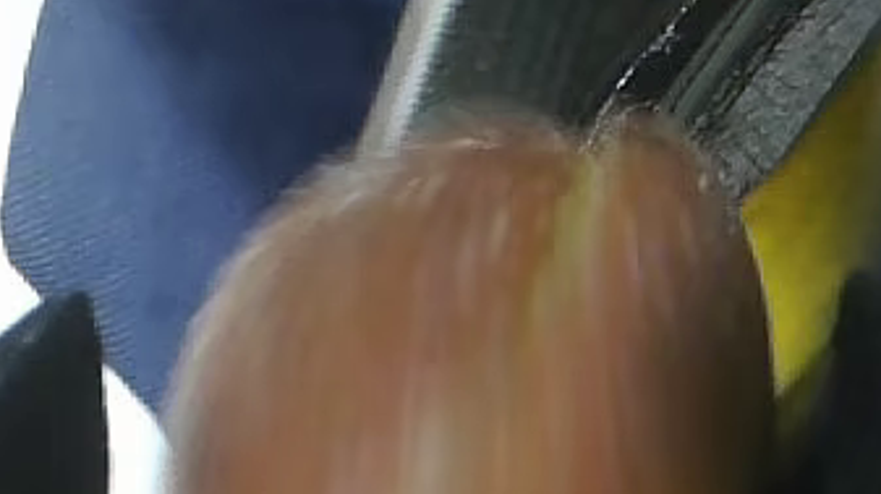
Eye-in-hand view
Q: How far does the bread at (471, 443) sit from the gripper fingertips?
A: Approx. 21 mm
